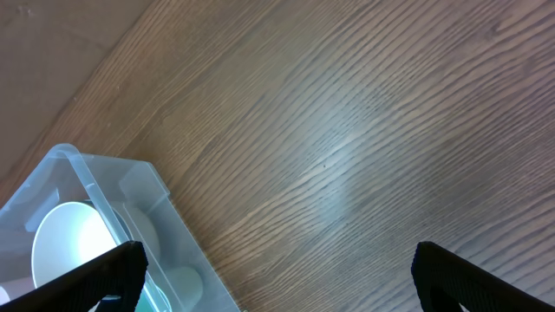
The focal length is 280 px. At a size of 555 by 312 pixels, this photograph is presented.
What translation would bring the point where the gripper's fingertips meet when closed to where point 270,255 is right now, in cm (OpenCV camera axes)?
(-0.6, 10.2, 28.9)

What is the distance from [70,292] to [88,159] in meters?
0.33

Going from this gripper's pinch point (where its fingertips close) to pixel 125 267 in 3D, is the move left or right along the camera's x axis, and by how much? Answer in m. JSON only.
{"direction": "left", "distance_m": 0.045}

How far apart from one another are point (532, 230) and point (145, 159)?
0.52m

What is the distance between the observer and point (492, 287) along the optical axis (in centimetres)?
6.2

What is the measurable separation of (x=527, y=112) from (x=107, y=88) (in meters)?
0.60

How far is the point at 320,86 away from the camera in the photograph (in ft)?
1.20

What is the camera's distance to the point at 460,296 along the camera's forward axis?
0.07 metres

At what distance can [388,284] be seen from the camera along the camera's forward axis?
33.4cm

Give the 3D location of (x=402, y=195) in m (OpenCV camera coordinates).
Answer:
(0.151, 0.048, 0.331)

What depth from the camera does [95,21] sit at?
17.16 inches

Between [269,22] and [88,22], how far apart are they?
28.4 centimetres

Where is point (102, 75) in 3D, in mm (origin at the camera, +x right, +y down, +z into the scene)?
(-307, -141, 498)

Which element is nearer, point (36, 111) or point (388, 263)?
point (388, 263)

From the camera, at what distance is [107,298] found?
8.0 centimetres

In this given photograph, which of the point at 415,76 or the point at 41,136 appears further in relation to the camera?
the point at 41,136

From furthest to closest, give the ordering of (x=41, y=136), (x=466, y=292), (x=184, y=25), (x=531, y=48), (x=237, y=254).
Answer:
1. (x=41, y=136)
2. (x=184, y=25)
3. (x=237, y=254)
4. (x=531, y=48)
5. (x=466, y=292)

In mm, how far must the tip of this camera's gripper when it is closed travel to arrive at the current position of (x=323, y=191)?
275

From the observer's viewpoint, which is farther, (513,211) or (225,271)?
(225,271)

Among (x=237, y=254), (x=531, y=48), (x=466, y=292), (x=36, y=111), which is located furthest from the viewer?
(x=36, y=111)

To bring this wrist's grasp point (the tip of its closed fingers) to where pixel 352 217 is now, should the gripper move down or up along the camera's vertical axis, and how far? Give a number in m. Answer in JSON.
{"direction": "down", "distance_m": 0.044}

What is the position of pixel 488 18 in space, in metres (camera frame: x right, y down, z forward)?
(0.235, -0.150, 0.306)

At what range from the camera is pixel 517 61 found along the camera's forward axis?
0.30 metres

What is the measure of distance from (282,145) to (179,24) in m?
0.26

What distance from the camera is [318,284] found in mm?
362

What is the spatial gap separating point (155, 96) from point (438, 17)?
1.348 ft

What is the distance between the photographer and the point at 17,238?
423 millimetres
